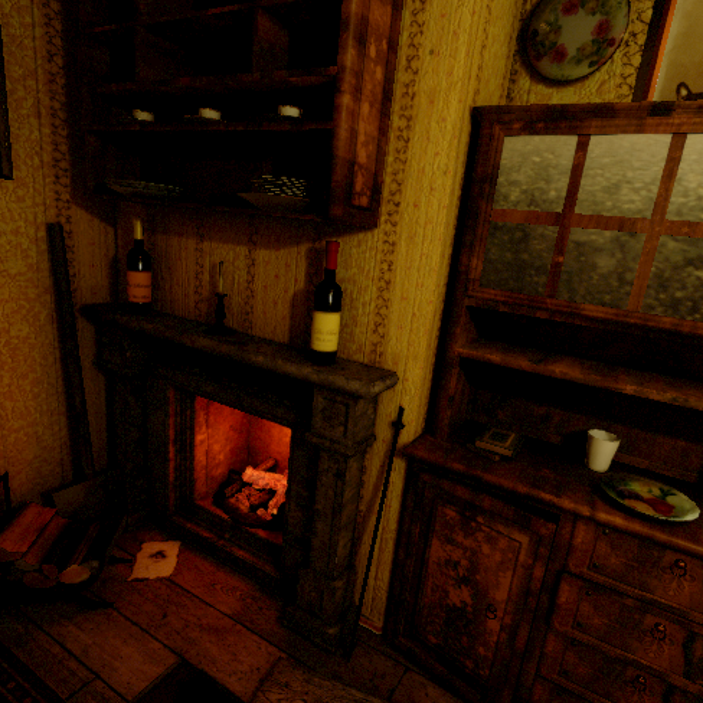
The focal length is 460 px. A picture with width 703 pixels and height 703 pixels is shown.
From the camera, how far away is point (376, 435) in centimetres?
191

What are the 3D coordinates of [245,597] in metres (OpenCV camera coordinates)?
(-0.51, 1.19, 2.21)

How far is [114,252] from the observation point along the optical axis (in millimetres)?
2566

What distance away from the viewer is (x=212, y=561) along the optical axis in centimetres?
243

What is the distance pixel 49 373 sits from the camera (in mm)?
2401

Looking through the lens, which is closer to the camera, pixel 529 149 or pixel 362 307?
pixel 529 149

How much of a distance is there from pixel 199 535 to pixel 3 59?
7.69 ft

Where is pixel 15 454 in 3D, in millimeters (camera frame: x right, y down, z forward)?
(-1669, 514, 2336)

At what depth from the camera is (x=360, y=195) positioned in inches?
63.6

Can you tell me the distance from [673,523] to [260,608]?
1.76m

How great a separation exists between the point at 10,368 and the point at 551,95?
8.89ft

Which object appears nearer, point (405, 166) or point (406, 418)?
point (405, 166)

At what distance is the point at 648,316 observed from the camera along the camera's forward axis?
1.40 meters

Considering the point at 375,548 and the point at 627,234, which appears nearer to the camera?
the point at 627,234

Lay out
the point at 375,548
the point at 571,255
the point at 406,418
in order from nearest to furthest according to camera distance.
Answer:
the point at 571,255 → the point at 406,418 → the point at 375,548

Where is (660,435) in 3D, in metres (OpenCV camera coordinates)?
(1.22, 0.33, 1.78)

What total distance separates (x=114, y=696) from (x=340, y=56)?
7.67 feet

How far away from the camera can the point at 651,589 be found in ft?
4.74

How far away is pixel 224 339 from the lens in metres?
2.05

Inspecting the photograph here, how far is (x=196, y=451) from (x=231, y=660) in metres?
1.09

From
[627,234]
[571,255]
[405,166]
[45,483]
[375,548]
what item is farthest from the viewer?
[45,483]

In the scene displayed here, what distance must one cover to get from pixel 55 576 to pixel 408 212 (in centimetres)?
215

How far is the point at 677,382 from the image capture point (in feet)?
5.29
